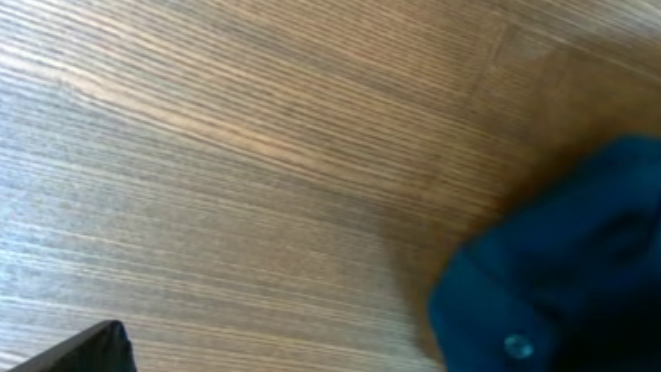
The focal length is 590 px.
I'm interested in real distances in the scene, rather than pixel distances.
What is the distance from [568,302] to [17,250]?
0.775ft

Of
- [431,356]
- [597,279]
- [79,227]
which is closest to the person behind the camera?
[597,279]

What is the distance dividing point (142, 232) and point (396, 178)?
115mm

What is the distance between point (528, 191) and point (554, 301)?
64mm

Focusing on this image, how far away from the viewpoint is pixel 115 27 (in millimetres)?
239

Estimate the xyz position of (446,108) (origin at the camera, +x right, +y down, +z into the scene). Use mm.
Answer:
(54, -36, 266)

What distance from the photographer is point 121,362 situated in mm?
100

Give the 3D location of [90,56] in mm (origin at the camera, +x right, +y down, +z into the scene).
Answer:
(-93, -51, 242)

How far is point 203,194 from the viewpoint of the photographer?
0.27m

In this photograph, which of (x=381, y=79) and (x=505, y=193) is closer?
(x=381, y=79)

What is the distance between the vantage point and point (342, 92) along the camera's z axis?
0.847ft

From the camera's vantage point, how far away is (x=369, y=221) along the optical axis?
0.28 meters

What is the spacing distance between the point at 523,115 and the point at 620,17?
2.63 inches

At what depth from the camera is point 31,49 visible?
0.24 meters

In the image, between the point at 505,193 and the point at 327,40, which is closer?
the point at 327,40

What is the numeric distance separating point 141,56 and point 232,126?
0.149 feet

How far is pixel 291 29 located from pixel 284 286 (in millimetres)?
123

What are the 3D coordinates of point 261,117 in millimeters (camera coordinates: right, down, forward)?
(-29, -30, 259)

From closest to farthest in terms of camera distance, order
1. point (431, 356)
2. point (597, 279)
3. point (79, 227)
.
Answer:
point (597, 279), point (79, 227), point (431, 356)

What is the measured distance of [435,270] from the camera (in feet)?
0.98

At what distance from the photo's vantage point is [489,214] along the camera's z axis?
0.29 m

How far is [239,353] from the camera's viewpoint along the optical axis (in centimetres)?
30.4
